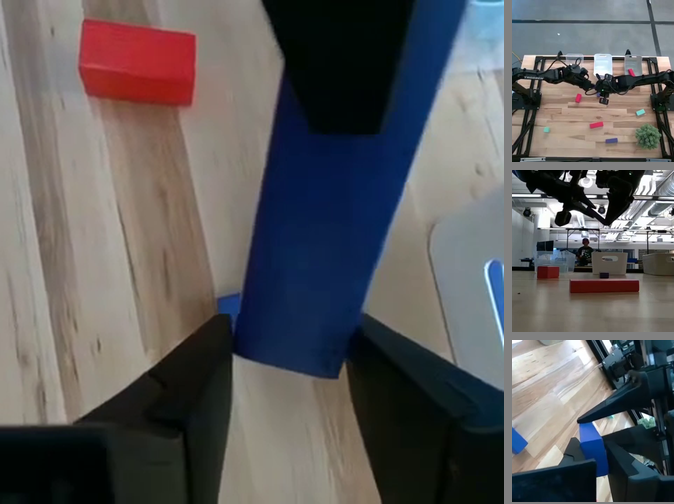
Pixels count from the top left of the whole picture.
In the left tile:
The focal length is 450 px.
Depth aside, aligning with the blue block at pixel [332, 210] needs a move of 1 centimeter to the right and 3 centimeters up.
